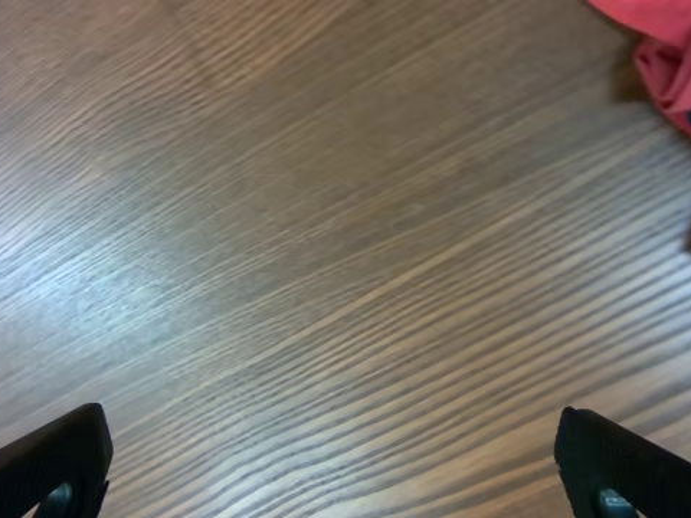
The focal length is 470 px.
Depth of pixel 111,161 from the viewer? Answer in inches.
Roughly 9.4 in from the viewpoint.

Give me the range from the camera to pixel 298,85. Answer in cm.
22.4 cm or so.

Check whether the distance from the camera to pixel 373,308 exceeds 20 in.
no

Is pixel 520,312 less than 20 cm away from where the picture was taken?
no

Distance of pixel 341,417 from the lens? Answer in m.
Close to 0.261 m.

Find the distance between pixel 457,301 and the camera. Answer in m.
I'd estimate 0.241 m.

